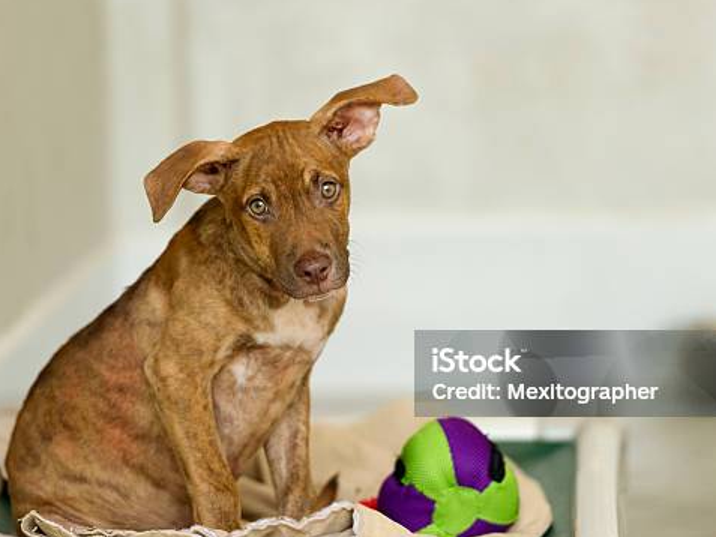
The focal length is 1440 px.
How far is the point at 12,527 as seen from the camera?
252cm

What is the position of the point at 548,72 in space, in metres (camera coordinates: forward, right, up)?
(4.45, 0.59, 0.61)

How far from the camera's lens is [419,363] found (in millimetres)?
2996

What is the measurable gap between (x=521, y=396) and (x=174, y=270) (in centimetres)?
92

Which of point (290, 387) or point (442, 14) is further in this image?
point (442, 14)

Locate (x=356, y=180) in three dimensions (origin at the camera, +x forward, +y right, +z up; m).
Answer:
(4.54, 0.00, 0.28)

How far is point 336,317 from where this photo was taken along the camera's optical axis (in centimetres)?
220

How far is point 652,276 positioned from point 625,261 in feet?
0.31

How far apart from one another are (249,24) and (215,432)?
2556 mm

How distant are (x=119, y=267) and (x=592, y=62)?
1.59 m

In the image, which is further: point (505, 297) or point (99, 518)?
point (505, 297)

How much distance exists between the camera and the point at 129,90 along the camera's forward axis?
4423mm

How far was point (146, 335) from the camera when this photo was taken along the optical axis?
2.22 meters

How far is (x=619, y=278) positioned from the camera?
4.35 m

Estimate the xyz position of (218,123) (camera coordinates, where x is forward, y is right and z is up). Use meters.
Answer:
(4.53, -0.44, 0.46)

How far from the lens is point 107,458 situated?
7.38ft

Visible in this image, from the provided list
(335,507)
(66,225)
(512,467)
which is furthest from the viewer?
(66,225)

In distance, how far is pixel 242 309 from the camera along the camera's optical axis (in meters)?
2.13

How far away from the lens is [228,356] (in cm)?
215

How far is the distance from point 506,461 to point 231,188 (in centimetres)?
88

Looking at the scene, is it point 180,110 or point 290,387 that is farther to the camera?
point 180,110

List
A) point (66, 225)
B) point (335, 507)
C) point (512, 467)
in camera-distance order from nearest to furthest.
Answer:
1. point (335, 507)
2. point (512, 467)
3. point (66, 225)

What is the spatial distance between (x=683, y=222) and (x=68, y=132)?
1873 mm
